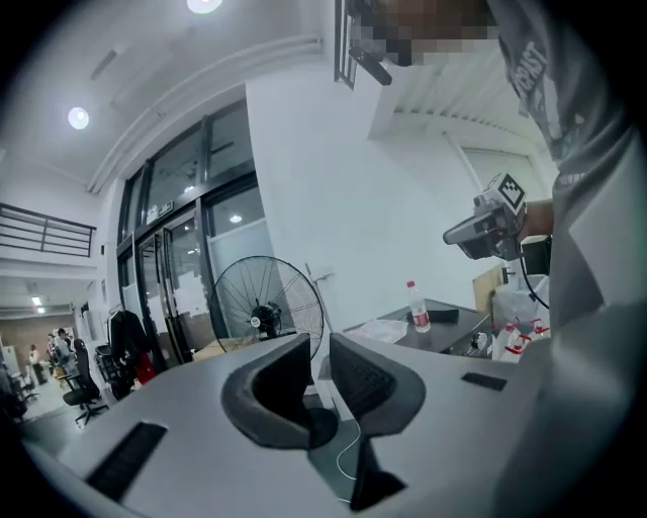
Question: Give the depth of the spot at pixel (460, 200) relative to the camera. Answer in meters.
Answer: 1.2

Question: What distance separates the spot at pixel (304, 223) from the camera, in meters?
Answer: 1.2

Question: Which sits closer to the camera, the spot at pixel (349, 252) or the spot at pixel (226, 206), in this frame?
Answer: spot at pixel (349, 252)

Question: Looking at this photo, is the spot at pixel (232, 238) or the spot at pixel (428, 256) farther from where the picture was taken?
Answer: spot at pixel (232, 238)

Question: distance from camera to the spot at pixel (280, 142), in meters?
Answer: 1.3

